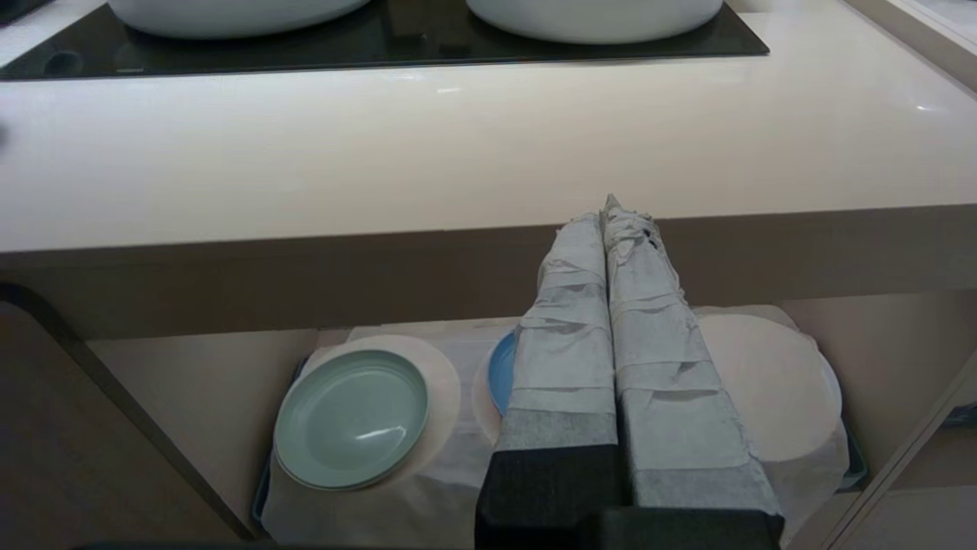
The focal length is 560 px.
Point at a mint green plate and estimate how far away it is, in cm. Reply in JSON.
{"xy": [352, 416], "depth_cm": 72.2}
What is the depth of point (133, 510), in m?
0.559
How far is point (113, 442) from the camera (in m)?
0.492
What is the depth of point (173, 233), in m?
0.364
